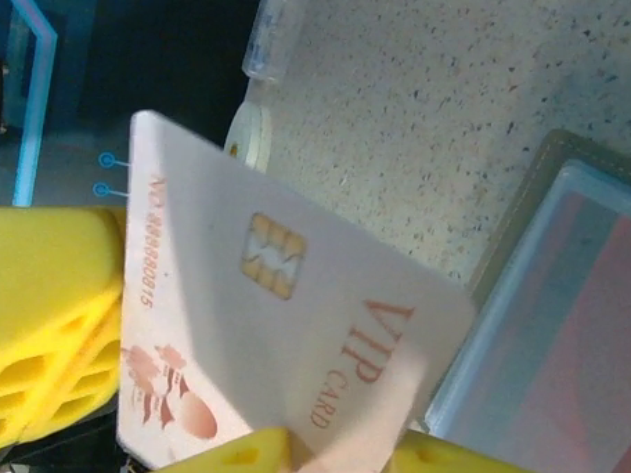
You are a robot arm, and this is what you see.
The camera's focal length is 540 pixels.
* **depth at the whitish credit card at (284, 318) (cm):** 8
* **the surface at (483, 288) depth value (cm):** 17
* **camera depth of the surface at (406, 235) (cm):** 23
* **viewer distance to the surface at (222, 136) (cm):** 67
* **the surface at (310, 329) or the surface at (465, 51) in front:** surface at (310, 329)
